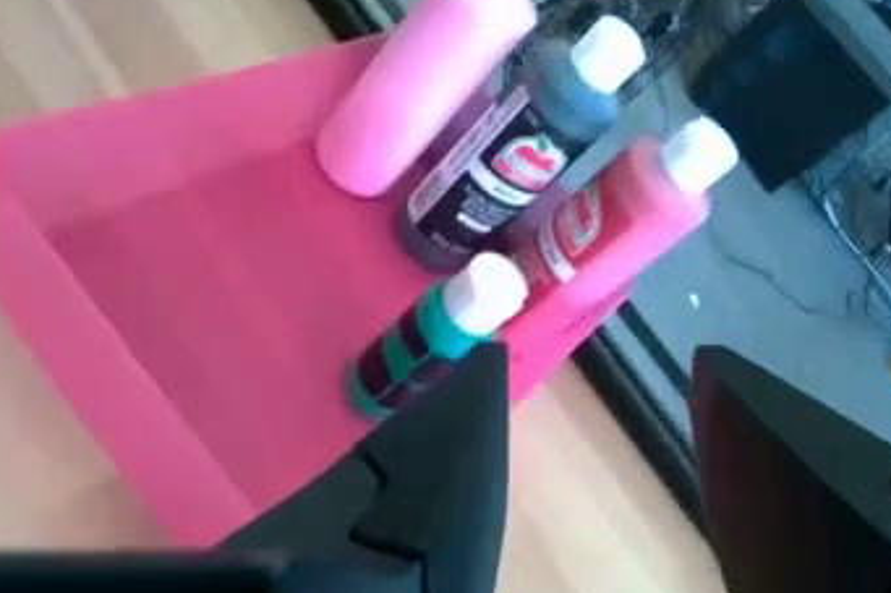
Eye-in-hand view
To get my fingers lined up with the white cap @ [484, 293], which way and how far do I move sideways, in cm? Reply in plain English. To be in line with the white cap @ [484, 293], the fingertips should slide 2.8 cm left.
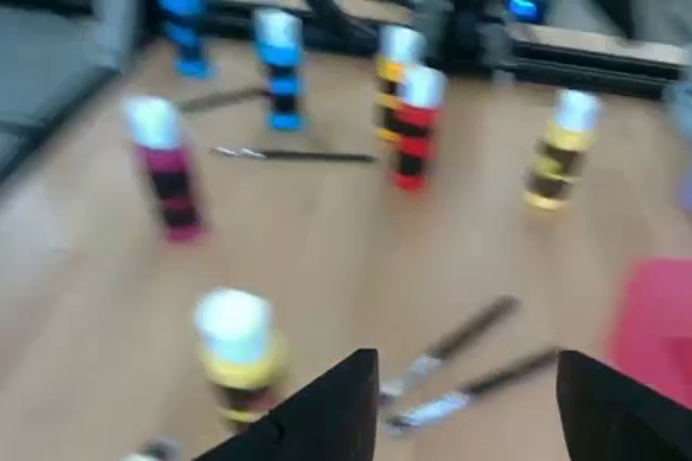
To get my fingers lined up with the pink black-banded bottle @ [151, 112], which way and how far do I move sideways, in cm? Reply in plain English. To be in line with the pink black-banded bottle @ [151, 112], the fingertips should slide 18.1 cm left.
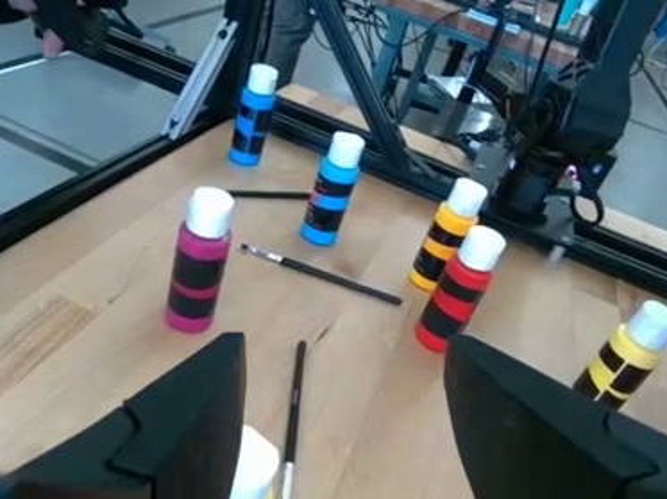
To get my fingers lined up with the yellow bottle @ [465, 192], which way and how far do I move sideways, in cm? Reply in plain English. To be in line with the yellow bottle @ [465, 192], the fingertips should slide 12.4 cm right.
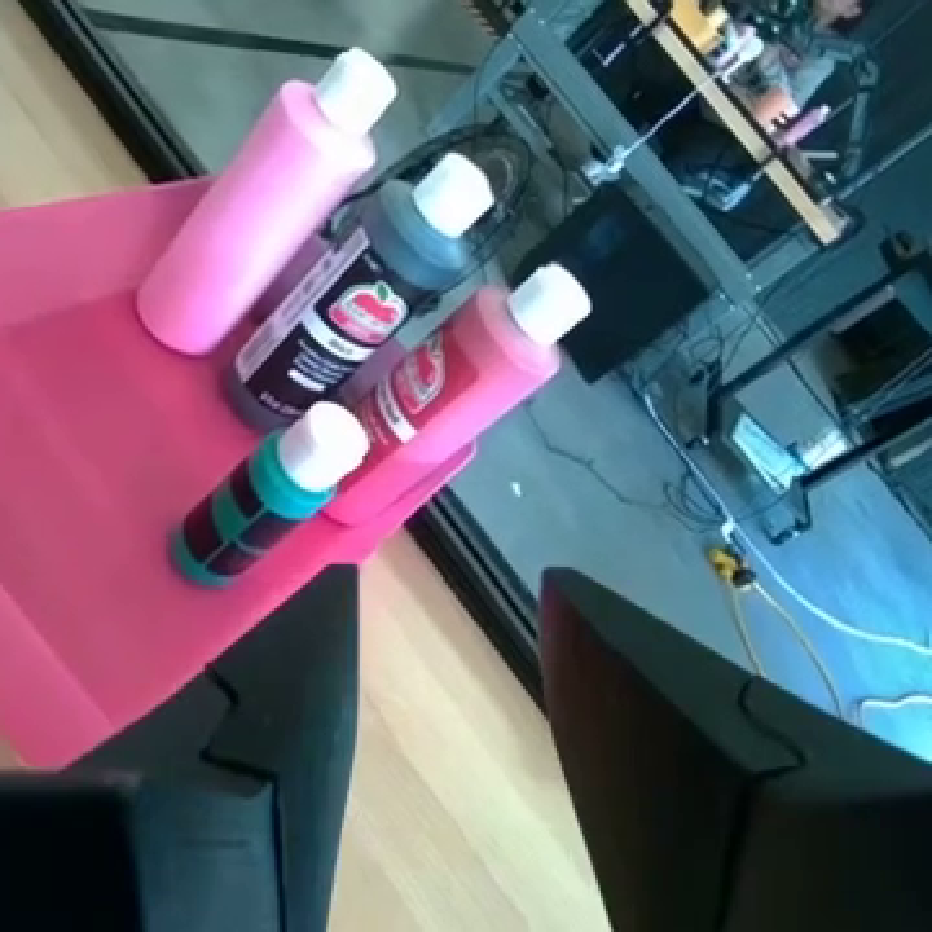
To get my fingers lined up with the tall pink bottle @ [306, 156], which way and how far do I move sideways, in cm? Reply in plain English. To be in line with the tall pink bottle @ [306, 156], the fingertips should slide 4.1 cm left.
